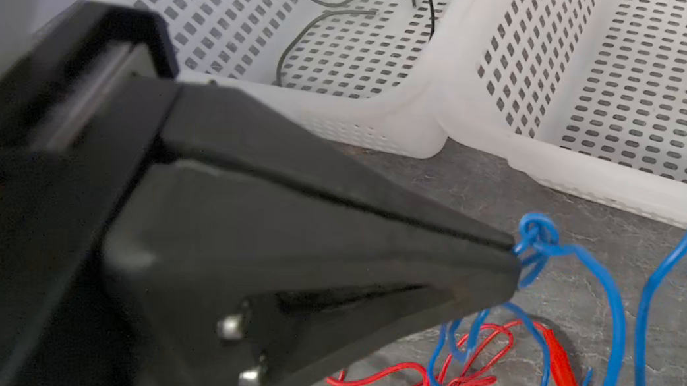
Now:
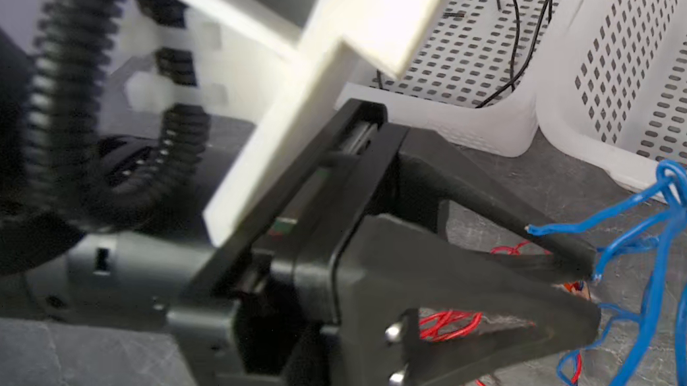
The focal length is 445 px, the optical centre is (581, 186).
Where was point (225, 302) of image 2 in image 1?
moved
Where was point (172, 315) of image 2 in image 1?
moved
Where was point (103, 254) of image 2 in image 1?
out of view
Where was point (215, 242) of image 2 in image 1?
out of view
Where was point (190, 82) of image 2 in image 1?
moved
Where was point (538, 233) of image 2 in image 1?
moved
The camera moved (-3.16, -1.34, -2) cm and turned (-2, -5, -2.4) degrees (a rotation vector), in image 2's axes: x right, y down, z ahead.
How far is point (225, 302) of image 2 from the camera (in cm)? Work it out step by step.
Match in image 1: it moved, so can't triangulate
Depth by eye ≈ 10.1 cm
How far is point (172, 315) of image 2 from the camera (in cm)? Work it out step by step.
Match in image 1: it moved, so can't triangulate
Depth by eye ≈ 9.7 cm
